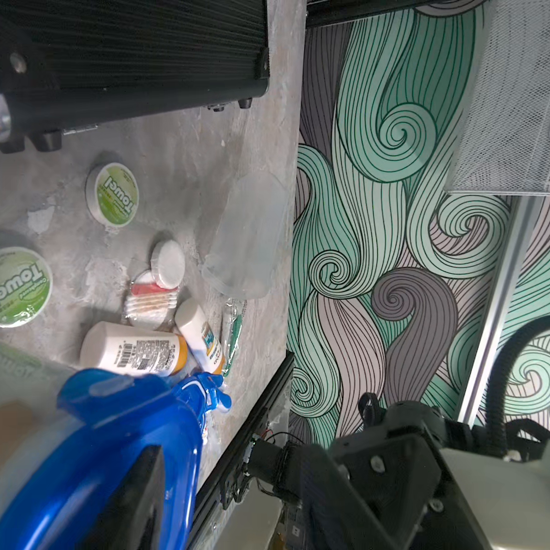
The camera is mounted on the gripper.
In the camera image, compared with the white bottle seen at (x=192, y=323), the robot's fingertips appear lower.
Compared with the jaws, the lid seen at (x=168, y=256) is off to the left.
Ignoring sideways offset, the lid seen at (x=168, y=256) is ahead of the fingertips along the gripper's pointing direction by 0.217 metres.
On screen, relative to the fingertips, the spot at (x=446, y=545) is lower.
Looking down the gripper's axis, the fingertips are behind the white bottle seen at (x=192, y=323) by 0.221 metres.
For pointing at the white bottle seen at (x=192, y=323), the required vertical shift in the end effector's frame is down.
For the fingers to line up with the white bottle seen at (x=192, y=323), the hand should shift 0.041 metres to the left.
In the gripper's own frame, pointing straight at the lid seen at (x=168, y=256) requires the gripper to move down.
